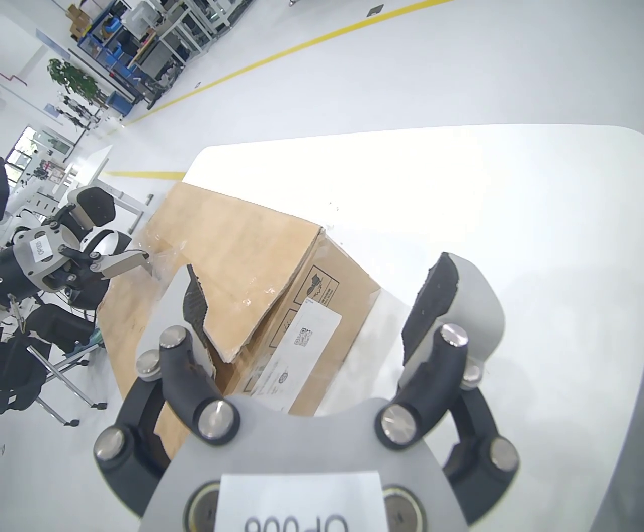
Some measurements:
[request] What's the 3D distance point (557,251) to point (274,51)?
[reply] 3089 mm
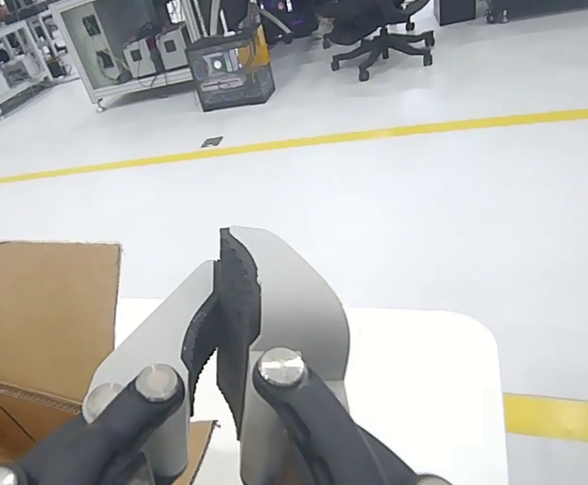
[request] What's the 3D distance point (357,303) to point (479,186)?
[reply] 730 mm
